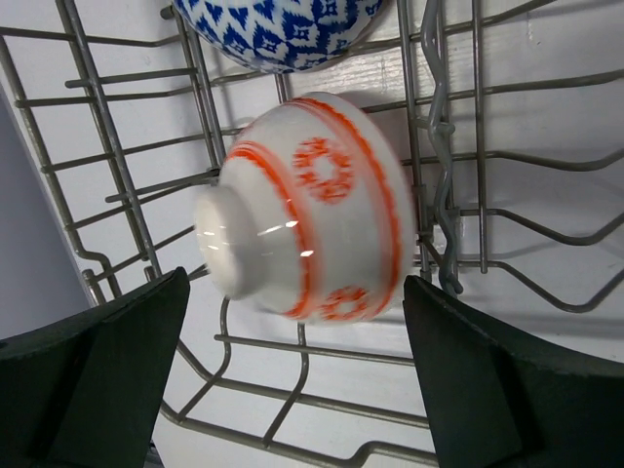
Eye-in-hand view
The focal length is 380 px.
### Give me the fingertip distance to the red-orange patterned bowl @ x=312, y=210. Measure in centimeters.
3.1 cm

